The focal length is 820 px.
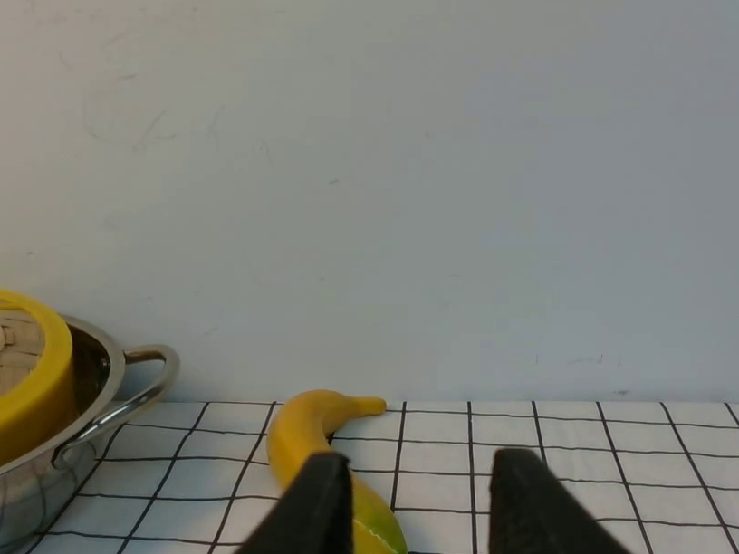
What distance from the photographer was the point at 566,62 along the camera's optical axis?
515mm

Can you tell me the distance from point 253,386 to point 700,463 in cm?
31.1

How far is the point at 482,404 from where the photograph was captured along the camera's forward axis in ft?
1.94

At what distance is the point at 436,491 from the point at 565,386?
6.06 inches

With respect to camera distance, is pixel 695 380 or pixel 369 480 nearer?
pixel 369 480

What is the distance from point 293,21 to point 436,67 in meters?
0.09

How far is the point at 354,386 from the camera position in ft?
1.97

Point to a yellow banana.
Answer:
[297,434]

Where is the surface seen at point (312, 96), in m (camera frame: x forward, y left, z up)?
(0.534, 0.036, 0.116)

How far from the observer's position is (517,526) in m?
0.10

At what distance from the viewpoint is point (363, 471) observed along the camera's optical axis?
51.0 centimetres

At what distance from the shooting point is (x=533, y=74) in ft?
1.71

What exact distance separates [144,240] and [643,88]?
0.34 meters

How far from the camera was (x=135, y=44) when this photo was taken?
531mm

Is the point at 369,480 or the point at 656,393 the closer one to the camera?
the point at 369,480

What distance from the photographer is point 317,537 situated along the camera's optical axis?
8.9 cm

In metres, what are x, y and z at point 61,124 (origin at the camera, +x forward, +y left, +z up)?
(0.549, 0.201, 0.100)
